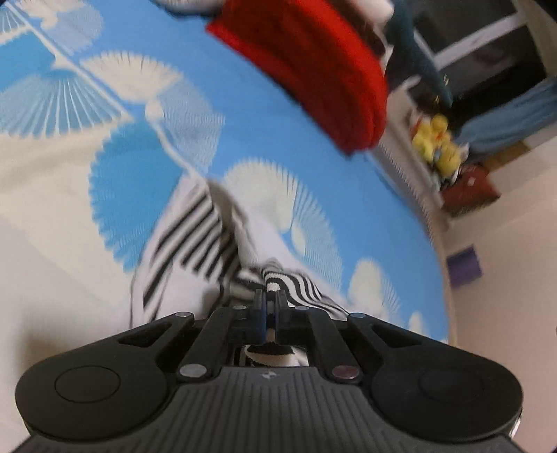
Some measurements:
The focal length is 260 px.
In this photo, does the small black-and-white striped garment at (195, 240) lie less than 100mm from the point the shot was taken from?
Answer:
no
what's the real distance point (261, 121) to the folded red garment at (313, 70)
Answer:
239mm
Point (360, 202) is how far from the camera?
Answer:
699mm
